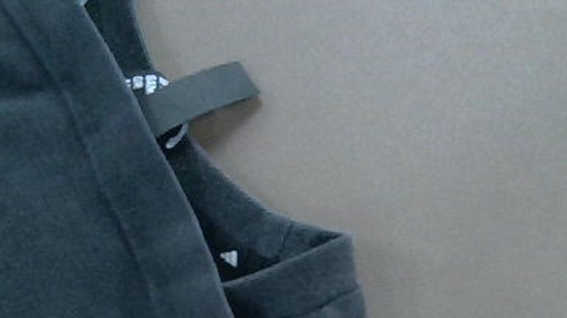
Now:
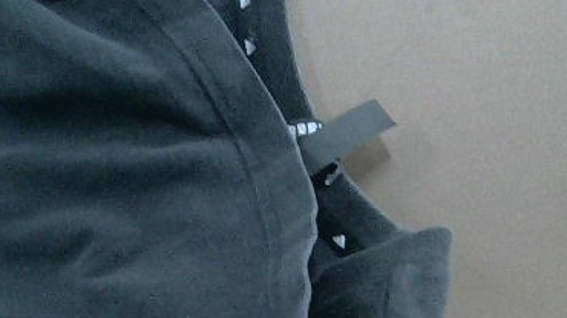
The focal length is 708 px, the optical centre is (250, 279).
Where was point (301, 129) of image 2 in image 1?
moved
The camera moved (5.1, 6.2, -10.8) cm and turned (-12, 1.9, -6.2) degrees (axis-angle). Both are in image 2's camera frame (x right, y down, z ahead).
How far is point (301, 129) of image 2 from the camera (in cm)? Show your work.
Same point in image 1: it moved, so can't triangulate
Depth by eye ≈ 29.3 cm
